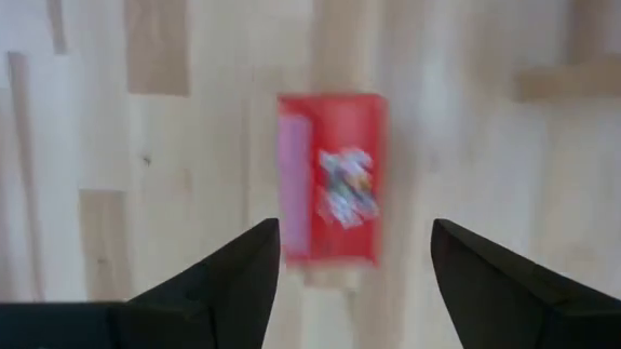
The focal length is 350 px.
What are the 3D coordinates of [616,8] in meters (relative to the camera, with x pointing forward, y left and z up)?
(0.232, -0.213, 0.116)

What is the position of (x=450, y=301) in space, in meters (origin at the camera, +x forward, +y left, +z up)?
(0.090, -0.037, -0.034)

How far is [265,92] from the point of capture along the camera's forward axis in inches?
9.90

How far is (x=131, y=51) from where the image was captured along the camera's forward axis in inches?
9.81

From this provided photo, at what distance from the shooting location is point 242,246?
8.4 cm

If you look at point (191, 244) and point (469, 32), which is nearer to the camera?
point (469, 32)

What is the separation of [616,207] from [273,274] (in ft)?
0.97

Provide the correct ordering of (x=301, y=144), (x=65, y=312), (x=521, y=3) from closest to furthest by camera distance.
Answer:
(x=65, y=312)
(x=301, y=144)
(x=521, y=3)

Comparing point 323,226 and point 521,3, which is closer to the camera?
point 323,226

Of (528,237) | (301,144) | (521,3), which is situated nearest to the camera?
(301,144)

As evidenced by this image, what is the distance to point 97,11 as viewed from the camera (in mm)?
245

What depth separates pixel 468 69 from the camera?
243mm

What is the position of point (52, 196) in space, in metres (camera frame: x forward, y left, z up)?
(0.272, 0.199, -0.017)

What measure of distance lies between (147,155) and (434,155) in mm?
215

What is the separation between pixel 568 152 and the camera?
0.825 feet

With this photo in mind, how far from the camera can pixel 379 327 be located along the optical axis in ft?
0.94

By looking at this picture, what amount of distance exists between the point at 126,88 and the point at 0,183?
4.98 inches

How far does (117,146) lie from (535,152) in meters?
0.31

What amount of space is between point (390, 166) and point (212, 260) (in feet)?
0.66

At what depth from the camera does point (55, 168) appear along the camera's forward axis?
0.879 feet

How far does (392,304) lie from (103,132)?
0.856 feet

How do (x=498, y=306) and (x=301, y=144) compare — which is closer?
(x=498, y=306)

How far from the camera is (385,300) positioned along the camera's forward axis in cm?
28.1
